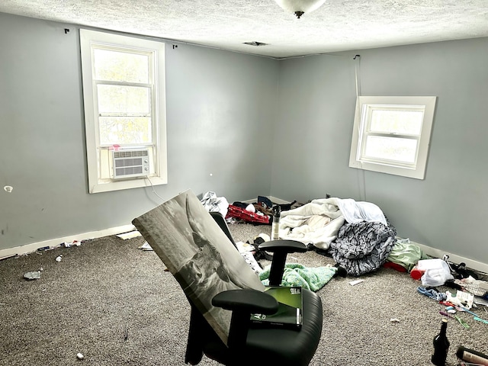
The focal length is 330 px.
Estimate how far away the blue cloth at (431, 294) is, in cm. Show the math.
Endpoints: (418, 287), (446, 299)
Real span: about 25.9 cm
Span in the image = sqrt((446 - 418)^2 + (299 - 287)^2) = 30 px
Depth = focal length * real span / span in the image = 330 * 25.9 / 30 = 284.9 cm
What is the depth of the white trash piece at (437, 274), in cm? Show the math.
Endpoints: (420, 278), (453, 278)
Real span: about 29.7 cm
Span in the image = 453 - 420 = 33 px
Depth = focal length * real span / span in the image = 330 * 29.7 / 33 = 297.0 cm
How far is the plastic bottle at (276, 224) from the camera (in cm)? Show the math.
Endpoints: (277, 205), (274, 239)
Real span: about 35.2 cm
Span in the image = sqrt((277 - 274)^2 + (239 - 205)^2) = 34 px
Depth = focal length * real span / span in the image = 330 * 35.2 / 34 = 341.6 cm
